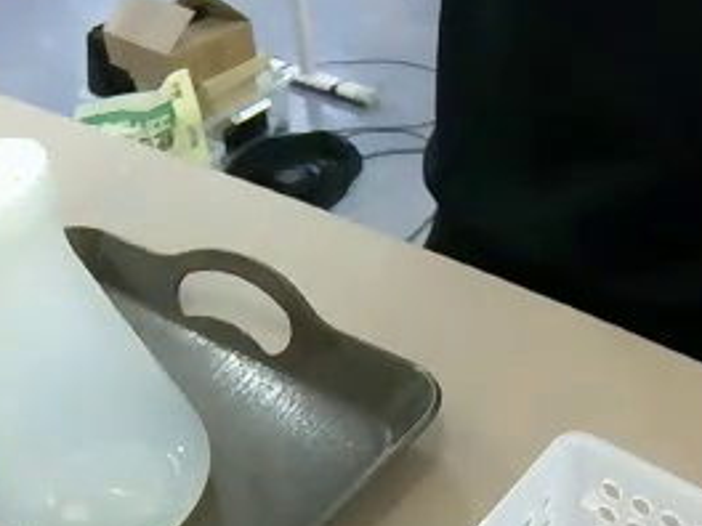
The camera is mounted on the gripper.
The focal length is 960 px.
1. Work out how far the point at (591, 423) is from the camera's viewpoint. Use centimeters. Format: JSON
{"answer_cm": 42.9}
2. In this photo, does the point at (131, 421) lie less than 50 cm from the point the shot was taken from? Format: JSON
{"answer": true}
3. does the point at (647, 293) sit further than 70 cm away from the lens
Format: JSON
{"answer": false}
4. Give me the depth of the point at (222, 434). Use centimeters. Format: JSON
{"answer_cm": 44.5}
5. what depth is the point at (126, 359) at
Use centimeters. Format: JSON
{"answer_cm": 36.4}
6. i need the depth for the point at (487, 333)
Use centimeters. Format: JSON
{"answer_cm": 48.8}
7. Depth reading at the point at (594, 211) in centimeters? Format: JSON
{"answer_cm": 53.1}
